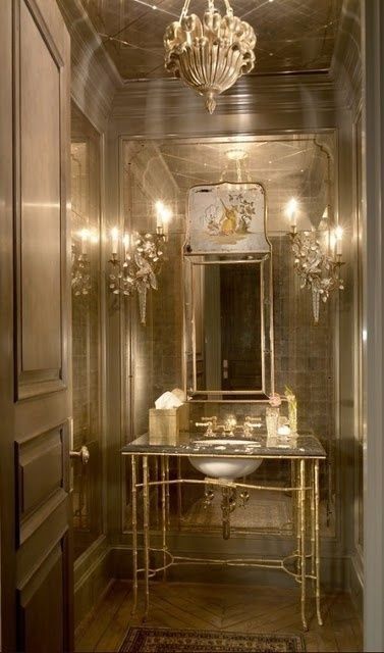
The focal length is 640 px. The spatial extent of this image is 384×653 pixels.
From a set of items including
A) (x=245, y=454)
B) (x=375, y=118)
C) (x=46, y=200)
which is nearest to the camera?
(x=375, y=118)

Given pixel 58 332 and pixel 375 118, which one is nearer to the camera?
pixel 375 118

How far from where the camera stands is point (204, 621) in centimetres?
309

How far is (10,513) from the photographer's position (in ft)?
4.79

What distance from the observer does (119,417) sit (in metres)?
3.63

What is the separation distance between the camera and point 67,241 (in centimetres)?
197

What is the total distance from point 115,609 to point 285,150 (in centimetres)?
260

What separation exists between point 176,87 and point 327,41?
0.89 metres

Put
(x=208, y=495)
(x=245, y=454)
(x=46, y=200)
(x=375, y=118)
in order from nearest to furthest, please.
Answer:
(x=375, y=118) < (x=46, y=200) < (x=245, y=454) < (x=208, y=495)

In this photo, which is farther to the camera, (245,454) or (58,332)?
(245,454)

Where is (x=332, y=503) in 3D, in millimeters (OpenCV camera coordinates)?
(774, 973, 3527)

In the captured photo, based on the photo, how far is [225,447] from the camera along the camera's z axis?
124 inches

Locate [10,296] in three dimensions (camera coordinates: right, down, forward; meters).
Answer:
(-0.41, -0.07, 1.46)

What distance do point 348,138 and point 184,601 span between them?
261 centimetres

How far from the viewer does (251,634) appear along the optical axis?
2.94m

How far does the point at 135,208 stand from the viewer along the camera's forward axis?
370cm

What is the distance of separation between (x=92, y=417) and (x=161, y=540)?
0.84 meters

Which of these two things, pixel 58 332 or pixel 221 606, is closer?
pixel 58 332

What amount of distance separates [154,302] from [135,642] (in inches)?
69.1

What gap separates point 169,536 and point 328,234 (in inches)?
75.3

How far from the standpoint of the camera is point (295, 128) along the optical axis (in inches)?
140

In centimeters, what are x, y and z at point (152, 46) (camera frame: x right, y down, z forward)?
(-20, -139, 319)

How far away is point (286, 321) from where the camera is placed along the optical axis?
361 cm
